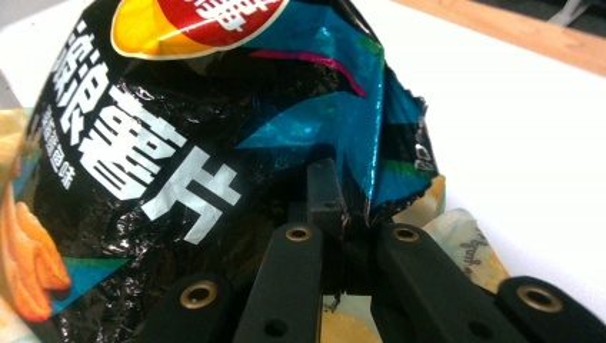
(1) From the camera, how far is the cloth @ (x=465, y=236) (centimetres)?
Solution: About 12.0 centimetres from the camera.
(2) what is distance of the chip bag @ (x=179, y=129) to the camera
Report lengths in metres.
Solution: Depth: 0.080 metres.
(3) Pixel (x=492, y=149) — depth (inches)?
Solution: 7.9 inches from the camera.
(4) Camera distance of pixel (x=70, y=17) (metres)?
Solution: It's about 0.368 metres away.
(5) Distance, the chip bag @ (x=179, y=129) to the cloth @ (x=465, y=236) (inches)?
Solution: About 4.3 inches.
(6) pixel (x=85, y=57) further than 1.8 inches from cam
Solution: yes
